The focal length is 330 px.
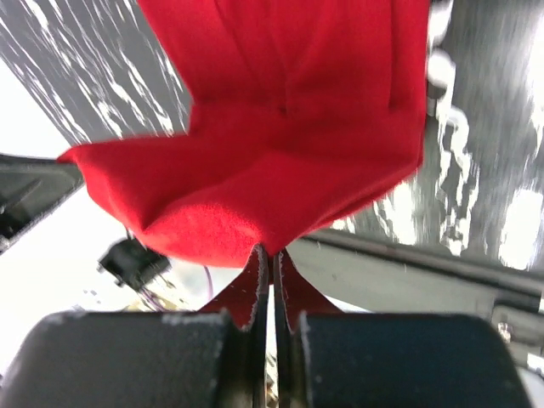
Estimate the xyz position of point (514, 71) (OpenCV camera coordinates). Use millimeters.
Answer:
(138, -79, 190)

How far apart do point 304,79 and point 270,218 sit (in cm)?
14.6

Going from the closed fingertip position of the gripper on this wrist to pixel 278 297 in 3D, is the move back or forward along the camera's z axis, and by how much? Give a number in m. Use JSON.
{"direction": "back", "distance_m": 0.059}

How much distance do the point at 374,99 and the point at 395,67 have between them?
0.084ft

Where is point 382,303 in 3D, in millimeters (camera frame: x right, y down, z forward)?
(140, 124, 431)

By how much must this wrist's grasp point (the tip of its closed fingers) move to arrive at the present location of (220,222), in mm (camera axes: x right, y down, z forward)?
(-27, -12, 25)

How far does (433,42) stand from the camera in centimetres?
20.3

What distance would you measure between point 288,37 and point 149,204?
156 millimetres

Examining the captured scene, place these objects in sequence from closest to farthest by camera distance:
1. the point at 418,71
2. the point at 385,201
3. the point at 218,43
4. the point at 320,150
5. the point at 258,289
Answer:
the point at 258,289 < the point at 418,71 < the point at 320,150 < the point at 218,43 < the point at 385,201

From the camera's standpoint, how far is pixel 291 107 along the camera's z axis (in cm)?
28.1

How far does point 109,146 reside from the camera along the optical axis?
250 mm

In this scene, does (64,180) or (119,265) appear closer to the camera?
(64,180)

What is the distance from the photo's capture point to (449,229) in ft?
0.97

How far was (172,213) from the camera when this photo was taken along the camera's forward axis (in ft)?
0.65

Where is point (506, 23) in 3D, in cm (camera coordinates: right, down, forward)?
(12.5, -10.0, 17.8)

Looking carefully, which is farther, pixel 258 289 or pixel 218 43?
pixel 218 43

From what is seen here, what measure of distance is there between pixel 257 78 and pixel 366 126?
10.6cm

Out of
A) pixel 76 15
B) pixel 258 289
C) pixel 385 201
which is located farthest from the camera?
pixel 76 15

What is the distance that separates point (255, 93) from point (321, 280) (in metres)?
0.29

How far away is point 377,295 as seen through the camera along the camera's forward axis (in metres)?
0.42

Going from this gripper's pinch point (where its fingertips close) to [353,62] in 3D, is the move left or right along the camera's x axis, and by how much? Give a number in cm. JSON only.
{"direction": "right", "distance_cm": 5.6}

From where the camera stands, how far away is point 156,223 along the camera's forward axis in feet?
0.68

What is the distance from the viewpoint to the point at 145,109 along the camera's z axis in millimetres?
436

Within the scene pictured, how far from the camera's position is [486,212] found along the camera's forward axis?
263mm

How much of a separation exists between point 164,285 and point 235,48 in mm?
953

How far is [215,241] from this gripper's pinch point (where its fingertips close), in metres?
0.04

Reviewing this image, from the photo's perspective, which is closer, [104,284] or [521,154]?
[521,154]
